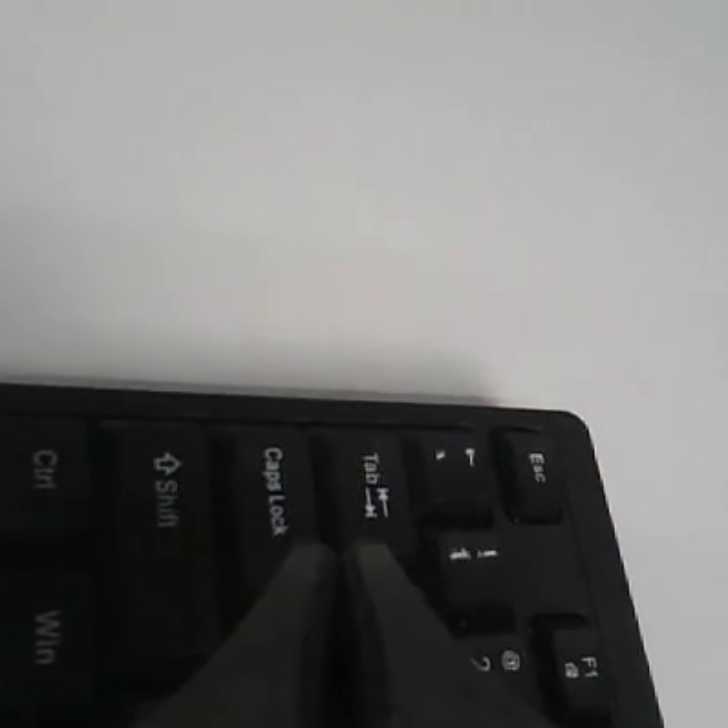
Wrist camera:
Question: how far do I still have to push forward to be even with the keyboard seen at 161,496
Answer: 0.03 m

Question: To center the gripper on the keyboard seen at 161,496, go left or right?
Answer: Left

